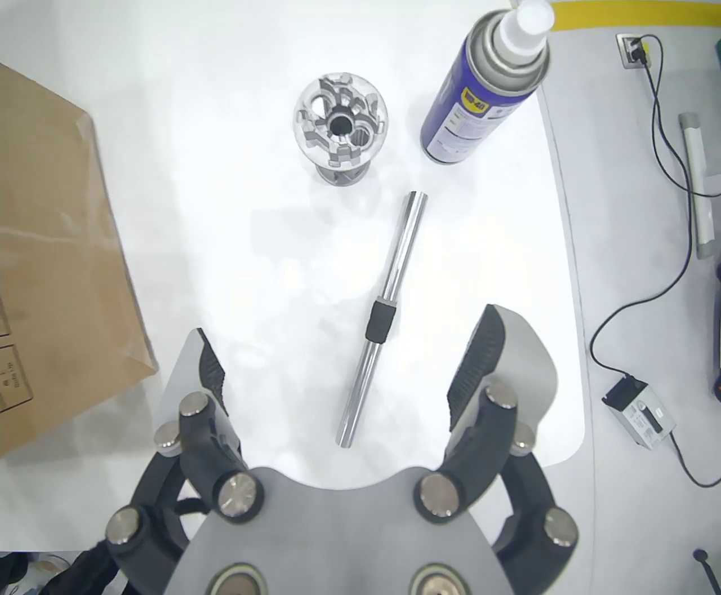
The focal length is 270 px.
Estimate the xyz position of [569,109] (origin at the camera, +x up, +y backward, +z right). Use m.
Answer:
(0.619, -0.800, 0.695)

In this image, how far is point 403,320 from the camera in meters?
0.239

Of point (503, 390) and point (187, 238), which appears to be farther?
point (187, 238)

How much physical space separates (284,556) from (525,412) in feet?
0.228

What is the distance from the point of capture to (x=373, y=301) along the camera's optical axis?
0.777ft

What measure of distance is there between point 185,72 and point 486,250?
11.54 inches

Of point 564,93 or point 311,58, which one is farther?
point 564,93

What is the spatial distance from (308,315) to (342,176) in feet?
0.385

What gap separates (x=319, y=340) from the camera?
242 millimetres

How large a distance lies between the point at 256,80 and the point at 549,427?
0.402m

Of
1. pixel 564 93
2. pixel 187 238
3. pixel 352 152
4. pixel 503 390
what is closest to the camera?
pixel 503 390

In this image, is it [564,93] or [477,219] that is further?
[564,93]

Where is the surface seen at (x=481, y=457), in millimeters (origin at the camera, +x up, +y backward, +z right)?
(-38, -66, 31)

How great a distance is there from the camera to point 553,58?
77.7 centimetres

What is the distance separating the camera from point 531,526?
0.064 metres

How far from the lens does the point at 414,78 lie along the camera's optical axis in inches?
8.22

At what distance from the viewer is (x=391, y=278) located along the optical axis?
22.5 centimetres

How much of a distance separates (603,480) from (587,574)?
1.539 feet

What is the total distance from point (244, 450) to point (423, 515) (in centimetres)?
25.2

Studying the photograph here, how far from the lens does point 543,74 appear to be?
122mm

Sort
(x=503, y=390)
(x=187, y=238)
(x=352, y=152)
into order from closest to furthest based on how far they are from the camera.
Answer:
1. (x=503, y=390)
2. (x=352, y=152)
3. (x=187, y=238)

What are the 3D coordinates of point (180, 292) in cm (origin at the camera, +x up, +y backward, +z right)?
(0.7, -23.7, -15.1)

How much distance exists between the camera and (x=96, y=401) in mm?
179
